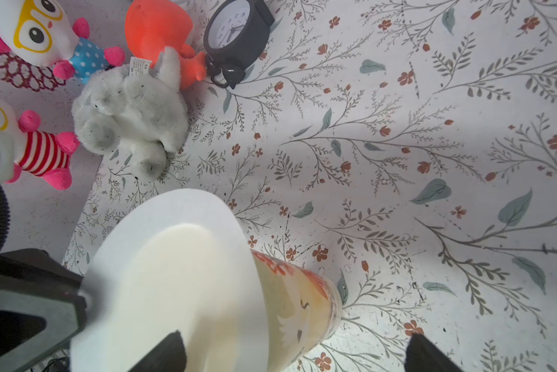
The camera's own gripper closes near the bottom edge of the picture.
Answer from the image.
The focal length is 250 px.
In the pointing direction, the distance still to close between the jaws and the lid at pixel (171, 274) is 1.4 inches.
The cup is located 2.5 inches from the end effector's fingertips.
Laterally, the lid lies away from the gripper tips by 2.5 inches to the left.
